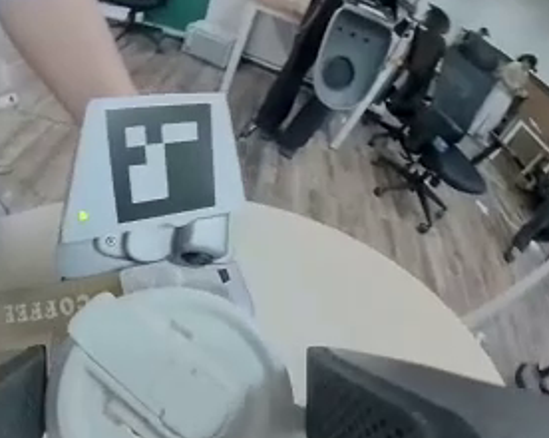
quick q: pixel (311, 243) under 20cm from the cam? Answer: No
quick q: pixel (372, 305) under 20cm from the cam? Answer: No
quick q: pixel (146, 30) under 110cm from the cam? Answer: No
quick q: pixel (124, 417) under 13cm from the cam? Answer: Yes
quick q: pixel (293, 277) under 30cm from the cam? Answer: No
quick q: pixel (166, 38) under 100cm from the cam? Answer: No
